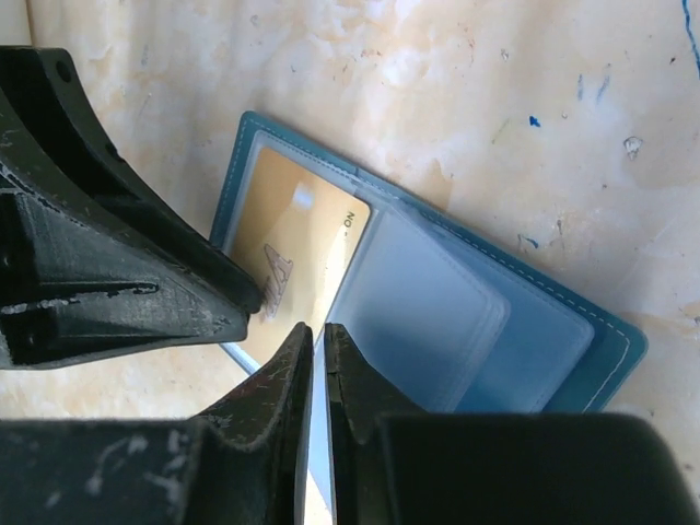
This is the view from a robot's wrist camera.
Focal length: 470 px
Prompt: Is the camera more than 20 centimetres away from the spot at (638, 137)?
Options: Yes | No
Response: No

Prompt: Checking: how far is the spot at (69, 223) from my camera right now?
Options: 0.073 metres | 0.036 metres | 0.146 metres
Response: 0.146 metres

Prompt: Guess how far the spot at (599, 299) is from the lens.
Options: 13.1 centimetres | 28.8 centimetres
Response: 13.1 centimetres

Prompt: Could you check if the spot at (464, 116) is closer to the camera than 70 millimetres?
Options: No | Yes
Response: No

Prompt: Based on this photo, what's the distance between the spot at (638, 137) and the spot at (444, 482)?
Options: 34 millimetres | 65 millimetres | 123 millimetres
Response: 123 millimetres

